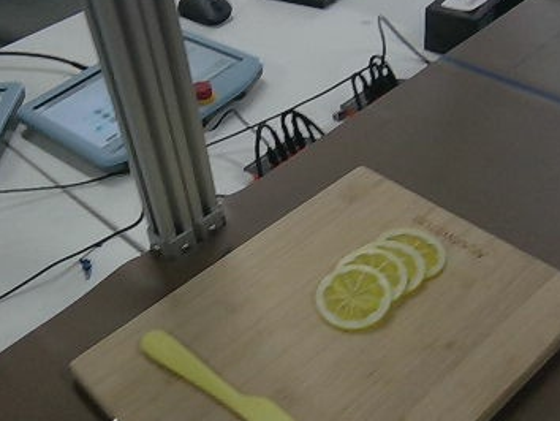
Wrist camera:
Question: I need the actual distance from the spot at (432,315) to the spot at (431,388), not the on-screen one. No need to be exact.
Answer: 54 mm

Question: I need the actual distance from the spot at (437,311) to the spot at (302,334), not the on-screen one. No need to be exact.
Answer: 93 mm

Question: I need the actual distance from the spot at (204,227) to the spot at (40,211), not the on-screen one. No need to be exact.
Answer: 283 mm

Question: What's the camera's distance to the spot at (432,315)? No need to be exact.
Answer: 509 mm

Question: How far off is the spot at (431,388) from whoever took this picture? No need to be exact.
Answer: 475 mm

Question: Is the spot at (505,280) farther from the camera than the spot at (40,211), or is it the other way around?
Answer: The spot at (40,211)

